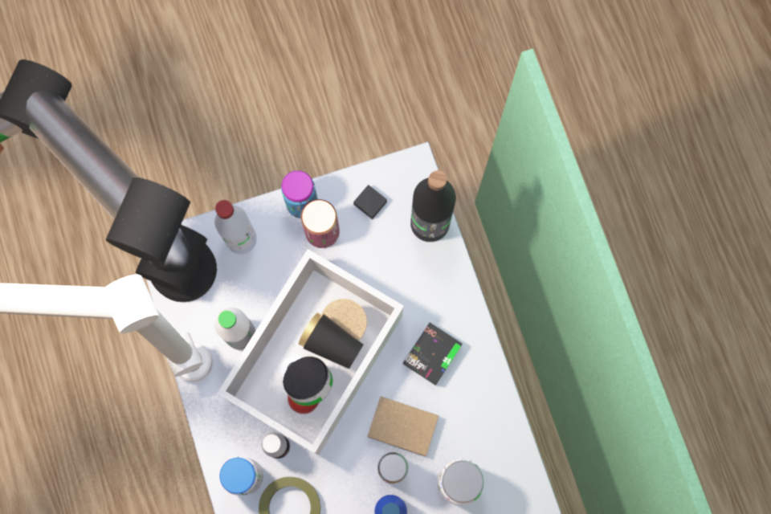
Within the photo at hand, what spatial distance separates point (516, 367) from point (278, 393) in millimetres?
874

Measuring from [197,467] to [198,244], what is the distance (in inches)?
36.25

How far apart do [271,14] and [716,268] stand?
4.382 feet

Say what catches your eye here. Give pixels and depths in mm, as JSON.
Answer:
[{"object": "box", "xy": [432, 353], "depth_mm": 2026}, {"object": "can", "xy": [307, 381], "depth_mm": 1940}]

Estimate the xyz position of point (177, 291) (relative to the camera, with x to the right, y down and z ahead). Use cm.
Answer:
(-38.7, 6.5, 204.3)

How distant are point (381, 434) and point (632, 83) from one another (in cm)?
135.4

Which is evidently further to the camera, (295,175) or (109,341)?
(109,341)

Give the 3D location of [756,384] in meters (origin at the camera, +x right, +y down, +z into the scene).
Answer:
(0.919, 0.316, 2.728)

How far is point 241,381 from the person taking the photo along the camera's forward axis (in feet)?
6.613

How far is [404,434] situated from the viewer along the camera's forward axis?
2.000m

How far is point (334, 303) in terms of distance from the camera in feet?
6.549

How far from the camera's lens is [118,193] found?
5.512 feet

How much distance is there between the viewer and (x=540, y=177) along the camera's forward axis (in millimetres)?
2022

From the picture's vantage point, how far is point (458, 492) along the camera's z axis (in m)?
1.887

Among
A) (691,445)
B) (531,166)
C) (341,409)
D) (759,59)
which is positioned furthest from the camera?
(759,59)

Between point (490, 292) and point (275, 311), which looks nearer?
point (275, 311)

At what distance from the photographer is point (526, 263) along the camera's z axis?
7.901ft

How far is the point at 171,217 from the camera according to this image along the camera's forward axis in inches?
65.24
